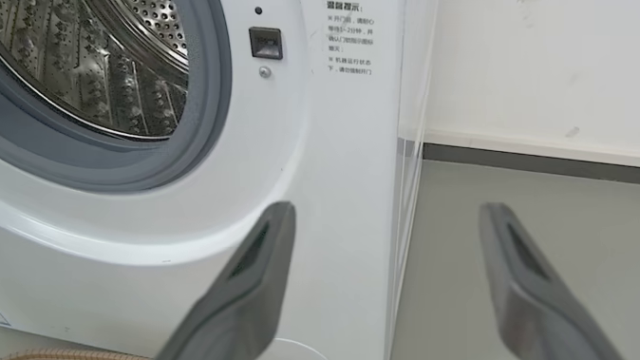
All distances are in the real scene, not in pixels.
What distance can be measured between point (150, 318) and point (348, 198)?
1.102ft

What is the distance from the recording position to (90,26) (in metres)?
0.775

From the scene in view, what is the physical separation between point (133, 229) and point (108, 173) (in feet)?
0.235

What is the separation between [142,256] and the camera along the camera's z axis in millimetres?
517

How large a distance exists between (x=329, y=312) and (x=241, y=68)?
0.262m

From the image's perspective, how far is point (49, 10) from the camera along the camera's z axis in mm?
707

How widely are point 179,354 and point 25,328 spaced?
2.481ft

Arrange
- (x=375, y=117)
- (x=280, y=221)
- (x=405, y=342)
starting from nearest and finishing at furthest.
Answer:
(x=280, y=221)
(x=375, y=117)
(x=405, y=342)

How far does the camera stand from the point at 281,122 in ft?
1.233

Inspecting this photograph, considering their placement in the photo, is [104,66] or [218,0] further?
[104,66]

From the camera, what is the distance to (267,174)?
414mm

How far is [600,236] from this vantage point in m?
0.814

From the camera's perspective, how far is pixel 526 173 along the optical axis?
97.9cm

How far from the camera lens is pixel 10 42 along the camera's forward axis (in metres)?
0.605

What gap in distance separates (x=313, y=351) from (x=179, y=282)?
0.550 ft

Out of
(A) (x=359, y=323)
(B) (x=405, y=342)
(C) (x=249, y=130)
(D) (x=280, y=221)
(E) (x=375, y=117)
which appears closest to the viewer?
(D) (x=280, y=221)

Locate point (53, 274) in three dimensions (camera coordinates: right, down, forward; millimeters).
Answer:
(-307, 109, 576)

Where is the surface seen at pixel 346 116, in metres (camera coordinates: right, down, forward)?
(0.018, -0.046, 0.336)

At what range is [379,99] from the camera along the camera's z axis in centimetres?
32.1

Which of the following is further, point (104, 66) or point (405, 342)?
point (104, 66)

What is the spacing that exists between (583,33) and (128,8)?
0.786m

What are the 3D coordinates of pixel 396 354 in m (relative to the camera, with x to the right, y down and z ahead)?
(0.109, 0.252, 0.664)

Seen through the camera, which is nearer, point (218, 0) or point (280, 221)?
point (280, 221)
